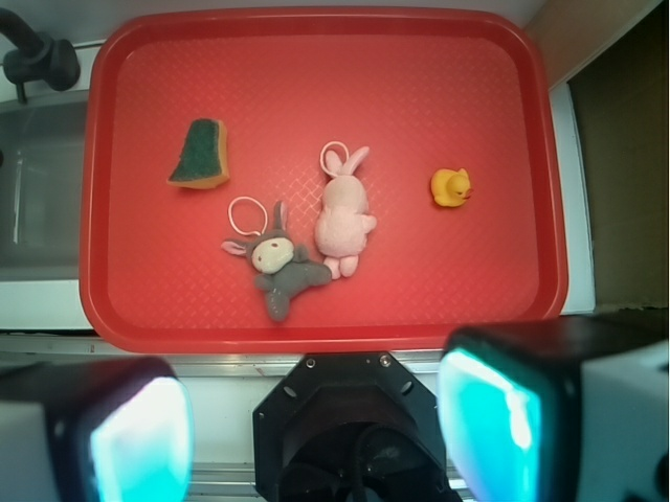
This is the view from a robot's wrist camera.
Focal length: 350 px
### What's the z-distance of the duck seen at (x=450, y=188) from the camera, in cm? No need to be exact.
The distance between the lens and the duck seen at (x=450, y=188) is 29 cm.

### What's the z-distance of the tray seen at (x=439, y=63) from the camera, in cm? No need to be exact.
The distance between the lens and the tray seen at (x=439, y=63) is 31 cm.

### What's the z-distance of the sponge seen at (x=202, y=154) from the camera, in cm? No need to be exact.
The distance between the lens and the sponge seen at (x=202, y=154) is 27 cm.

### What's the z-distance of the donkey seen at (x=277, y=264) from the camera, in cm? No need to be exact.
The distance between the lens and the donkey seen at (x=277, y=264) is 27 cm.

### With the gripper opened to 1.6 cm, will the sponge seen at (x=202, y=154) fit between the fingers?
no

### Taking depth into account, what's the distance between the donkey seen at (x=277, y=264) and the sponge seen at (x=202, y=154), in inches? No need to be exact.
The straight-line distance between the donkey seen at (x=277, y=264) and the sponge seen at (x=202, y=154) is 4 in.

